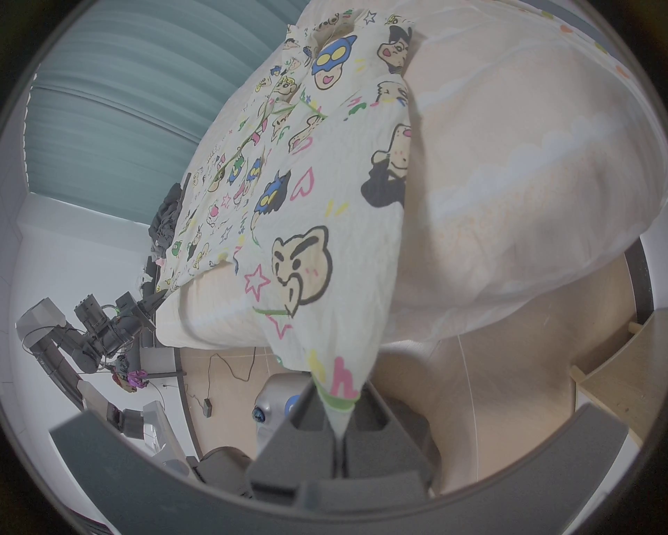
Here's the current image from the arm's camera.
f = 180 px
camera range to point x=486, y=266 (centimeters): 7.6
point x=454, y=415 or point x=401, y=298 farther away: point x=454, y=415
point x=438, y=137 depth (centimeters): 7.8
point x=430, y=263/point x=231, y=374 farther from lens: point x=231, y=374
